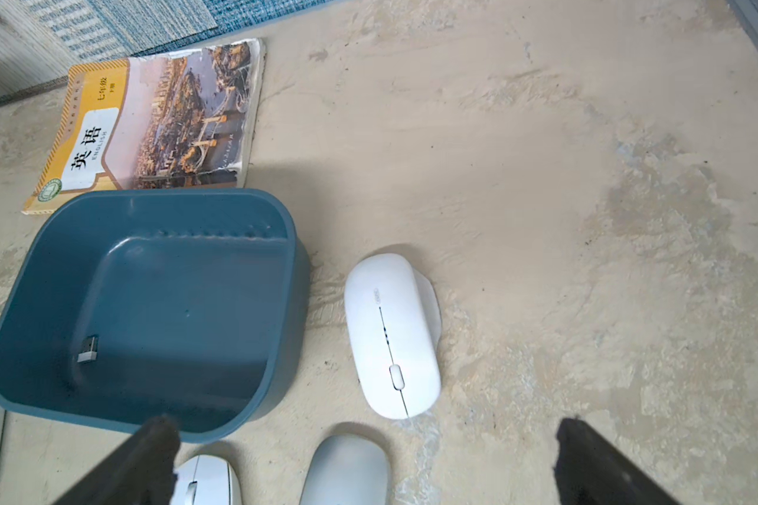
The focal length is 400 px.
With respect to the fingers, the small silver USB receiver at (87, 349) is located on the left.
Along the gripper's pointing direction, the small silver USB receiver at (87, 349) lies ahead of the fingertips by 0.210 m.
